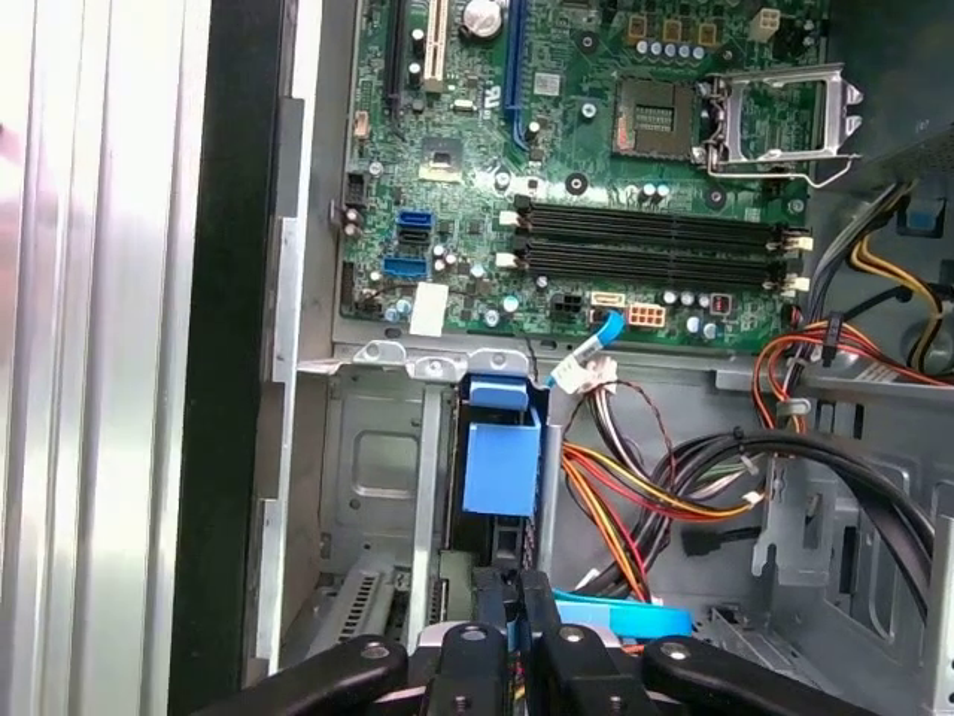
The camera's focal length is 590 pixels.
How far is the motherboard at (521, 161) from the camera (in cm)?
30.4
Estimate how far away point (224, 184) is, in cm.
15.1
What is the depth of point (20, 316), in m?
0.321
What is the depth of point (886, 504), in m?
0.228
